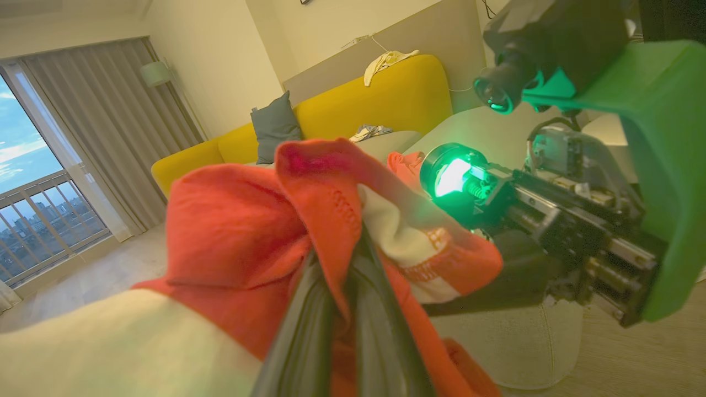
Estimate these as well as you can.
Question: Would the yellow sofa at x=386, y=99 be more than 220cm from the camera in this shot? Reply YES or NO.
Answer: NO.

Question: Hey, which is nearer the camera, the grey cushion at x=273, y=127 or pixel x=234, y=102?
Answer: The grey cushion at x=273, y=127.

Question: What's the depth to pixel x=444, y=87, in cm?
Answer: 140.4cm.

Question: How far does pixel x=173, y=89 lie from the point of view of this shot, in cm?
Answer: 335.8cm.

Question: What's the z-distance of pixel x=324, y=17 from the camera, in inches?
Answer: 84.8in.

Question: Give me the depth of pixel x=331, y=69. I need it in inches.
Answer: 72.8in.

